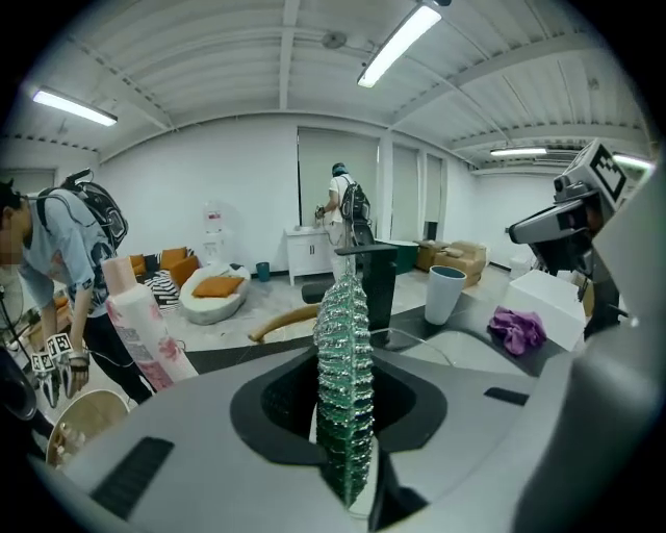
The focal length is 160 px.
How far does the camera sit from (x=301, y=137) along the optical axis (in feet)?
7.210

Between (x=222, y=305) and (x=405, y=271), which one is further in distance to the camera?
(x=405, y=271)

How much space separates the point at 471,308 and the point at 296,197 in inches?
104.93

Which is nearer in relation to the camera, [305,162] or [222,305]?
[222,305]

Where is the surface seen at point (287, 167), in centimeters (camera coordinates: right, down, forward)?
(-74.4, -166.3, 224.7)

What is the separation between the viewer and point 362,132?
2.358m

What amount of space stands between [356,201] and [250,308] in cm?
173.9

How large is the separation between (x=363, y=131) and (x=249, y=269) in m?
3.266

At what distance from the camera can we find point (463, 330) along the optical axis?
11.90 inches

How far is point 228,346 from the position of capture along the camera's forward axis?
115.3 centimetres

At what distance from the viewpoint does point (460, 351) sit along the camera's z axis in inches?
10.00

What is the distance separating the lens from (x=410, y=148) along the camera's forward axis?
2713 mm

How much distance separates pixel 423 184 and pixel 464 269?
83.74 inches

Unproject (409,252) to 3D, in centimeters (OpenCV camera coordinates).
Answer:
(139.1, -29.9, 269.4)

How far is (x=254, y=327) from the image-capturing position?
141.8 centimetres

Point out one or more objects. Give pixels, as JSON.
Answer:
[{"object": "sponge", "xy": [346, 397]}]

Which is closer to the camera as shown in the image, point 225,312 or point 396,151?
point 225,312

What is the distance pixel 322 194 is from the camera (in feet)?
8.617
